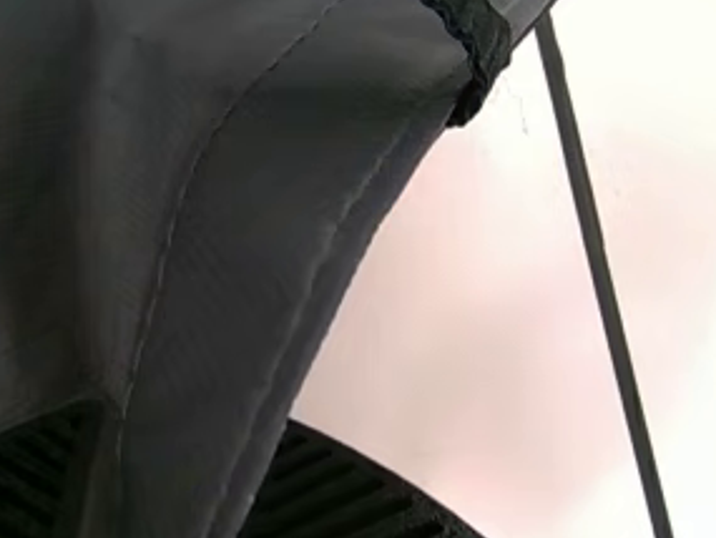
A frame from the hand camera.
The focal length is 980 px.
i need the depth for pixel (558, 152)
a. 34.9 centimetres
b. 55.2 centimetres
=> b.
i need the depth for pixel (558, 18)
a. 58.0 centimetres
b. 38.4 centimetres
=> a.
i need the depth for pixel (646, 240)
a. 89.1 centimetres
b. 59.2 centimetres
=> b.
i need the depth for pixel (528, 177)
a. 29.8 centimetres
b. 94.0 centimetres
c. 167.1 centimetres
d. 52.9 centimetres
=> d.
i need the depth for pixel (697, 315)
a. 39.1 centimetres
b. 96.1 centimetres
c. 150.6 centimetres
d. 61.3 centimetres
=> d.
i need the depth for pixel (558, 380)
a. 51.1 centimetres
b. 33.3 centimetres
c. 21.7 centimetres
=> a.
